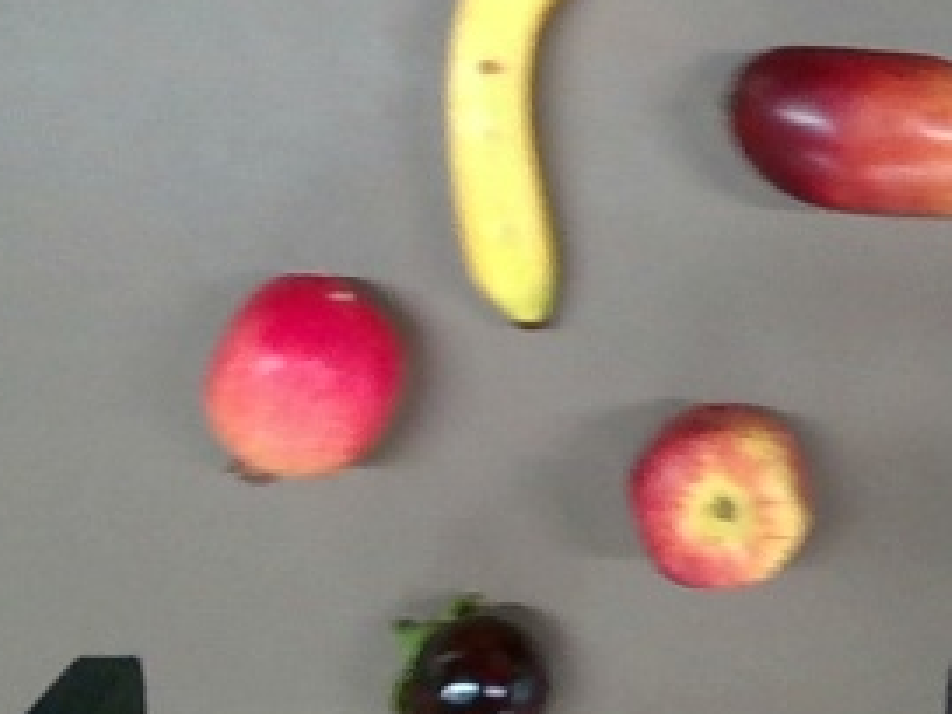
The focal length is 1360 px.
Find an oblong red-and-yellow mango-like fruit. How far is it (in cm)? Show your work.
Position in the image: (894, 134)
Endpoints: (878, 210), (890, 53)
Apparent size = sqrt((890 - 878)^2 + (210 - 53)^2) = 157 px
Real size: about 6.1 cm
Depth = focal length * real size / apparent size = 1360 * 6.1 / 157 = 52.8 cm
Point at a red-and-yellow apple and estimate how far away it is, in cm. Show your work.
Position in the image: (715, 488)
Endpoints: (721, 404), (721, 586)
Apparent size = 586 - 404 = 182 px
Real size: about 6.9 cm
Depth = focal length * real size / apparent size = 1360 * 6.9 / 182 = 51.6 cm
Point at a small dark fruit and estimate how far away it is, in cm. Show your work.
Position in the image: (474, 680)
Endpoints: (401, 713), (533, 647)
Apparent size = sqrt((533 - 401)^2 + (713 - 647)^2) = 148 px
Real size: about 5.8 cm
Depth = focal length * real size / apparent size = 1360 * 5.8 / 148 = 53.3 cm
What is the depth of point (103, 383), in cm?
58.8
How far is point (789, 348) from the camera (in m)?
0.574
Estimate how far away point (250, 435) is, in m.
0.523
